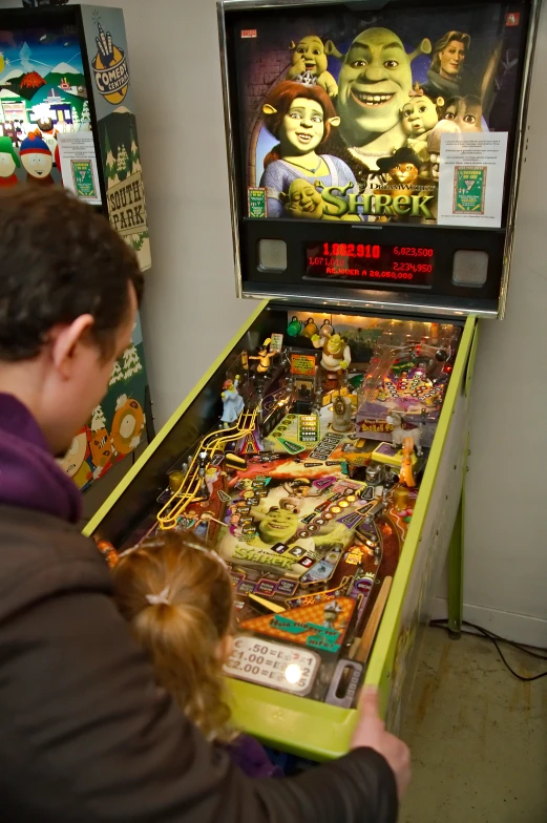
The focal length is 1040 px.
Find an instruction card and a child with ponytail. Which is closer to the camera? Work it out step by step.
Instruction card: pixel (471, 178), depth ≈ 221.6 cm
Child with ponytail: pixel (187, 633), depth ≈ 159.1 cm
Comparison: 159.1 < 221.6
Closer: child with ponytail
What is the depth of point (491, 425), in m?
2.850
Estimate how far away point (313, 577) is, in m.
1.997
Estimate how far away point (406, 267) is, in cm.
236.1
